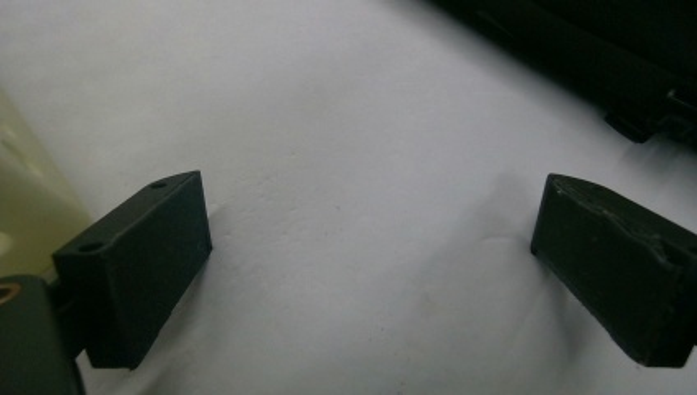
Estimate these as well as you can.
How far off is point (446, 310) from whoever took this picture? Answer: 9.2cm
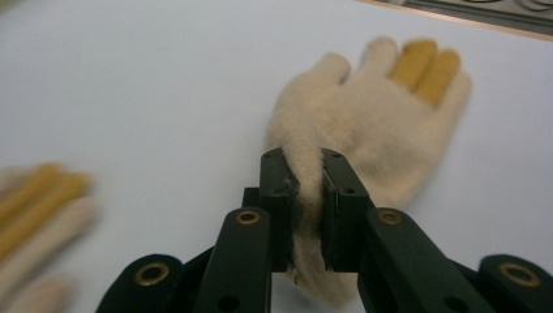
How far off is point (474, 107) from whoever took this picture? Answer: 20.0cm
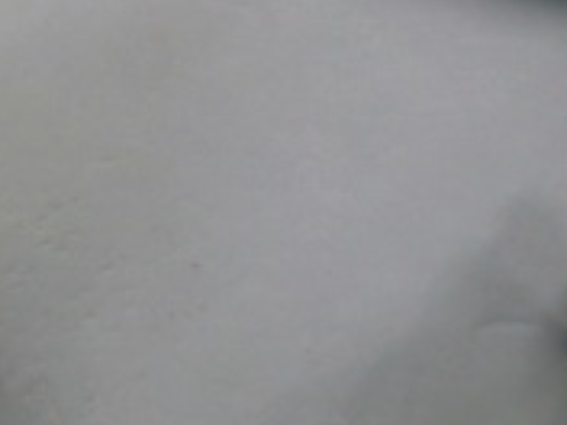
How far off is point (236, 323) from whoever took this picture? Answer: 9.9cm
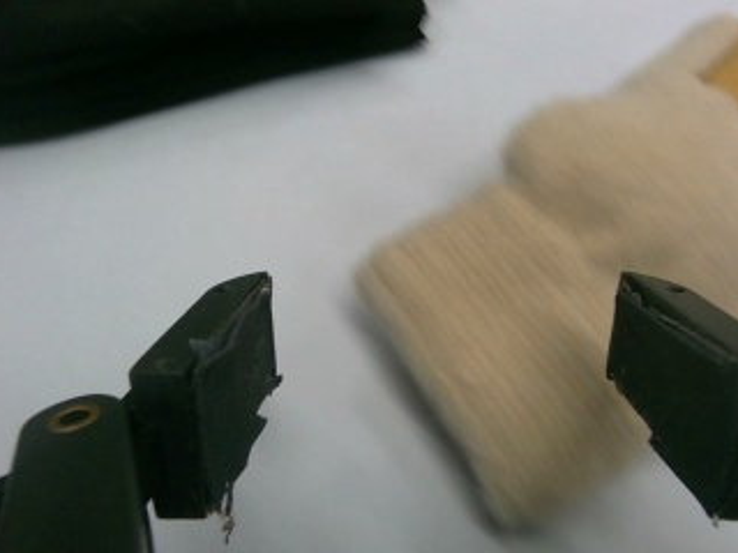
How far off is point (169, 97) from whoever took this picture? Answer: 19.2cm
